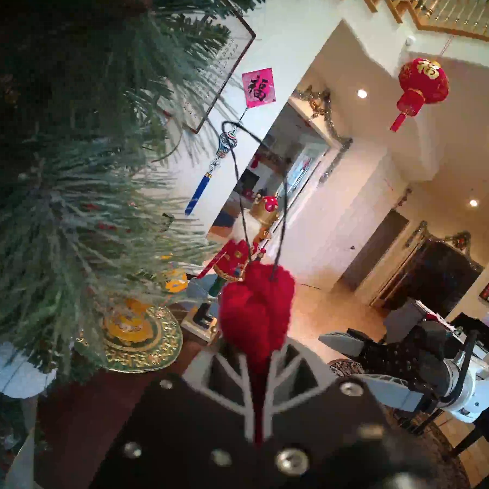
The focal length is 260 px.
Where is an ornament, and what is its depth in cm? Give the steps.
Pixel: (256, 307)
Edges: (245, 354), (265, 264)
Size in the image = sqrt((265 - 245)^2 + (354 - 264)^2) = 92 px
Actual size: about 3.7 cm
Distance = focal length * actual size / size in the image = 260 * 3.7 / 92 = 10.5 cm
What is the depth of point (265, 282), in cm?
10.5
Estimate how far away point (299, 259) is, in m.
3.98
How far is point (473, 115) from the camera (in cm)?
207.9
